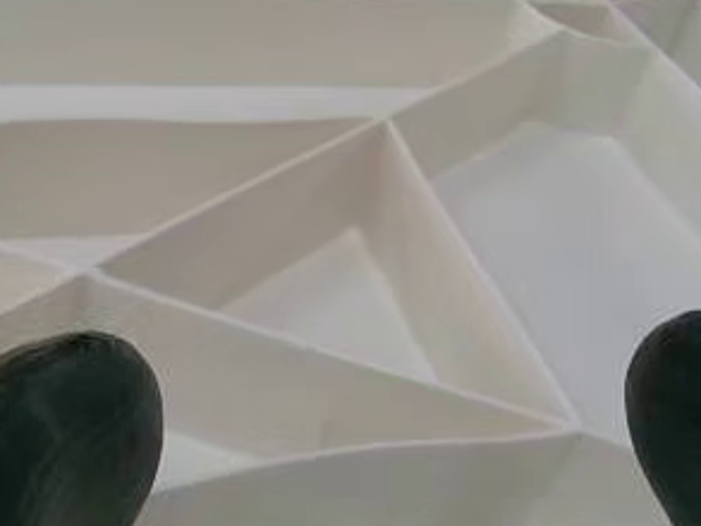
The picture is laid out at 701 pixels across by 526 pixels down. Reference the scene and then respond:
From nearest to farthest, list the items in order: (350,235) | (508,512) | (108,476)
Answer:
(108,476), (508,512), (350,235)

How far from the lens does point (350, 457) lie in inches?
6.03

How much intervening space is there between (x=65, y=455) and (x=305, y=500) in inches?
3.28

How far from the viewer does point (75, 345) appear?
9.2 cm

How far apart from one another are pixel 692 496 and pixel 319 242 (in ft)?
0.489

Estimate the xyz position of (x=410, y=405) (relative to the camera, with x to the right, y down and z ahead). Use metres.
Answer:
(0.010, 0.025, 0.170)

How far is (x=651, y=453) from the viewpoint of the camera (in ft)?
0.328

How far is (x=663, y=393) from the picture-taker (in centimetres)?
9.7

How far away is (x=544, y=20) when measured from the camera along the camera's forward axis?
29.2 cm

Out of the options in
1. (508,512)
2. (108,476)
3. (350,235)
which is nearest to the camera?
(108,476)

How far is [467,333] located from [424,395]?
0.034m

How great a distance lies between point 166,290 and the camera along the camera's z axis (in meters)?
0.185

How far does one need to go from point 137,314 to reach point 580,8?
0.196 m

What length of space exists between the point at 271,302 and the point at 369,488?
0.069 m

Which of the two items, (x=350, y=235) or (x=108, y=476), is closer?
(x=108, y=476)

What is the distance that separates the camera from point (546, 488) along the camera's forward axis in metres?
0.172

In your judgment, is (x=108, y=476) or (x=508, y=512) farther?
(x=508, y=512)

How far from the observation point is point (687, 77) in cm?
29.0

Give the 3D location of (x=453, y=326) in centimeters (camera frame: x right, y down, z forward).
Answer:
(2.2, 1.4, 20.6)

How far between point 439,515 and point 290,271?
7.9cm

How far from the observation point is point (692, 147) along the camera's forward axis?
0.285 meters

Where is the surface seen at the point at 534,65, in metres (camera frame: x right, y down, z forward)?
(0.054, -0.057, 0.290)
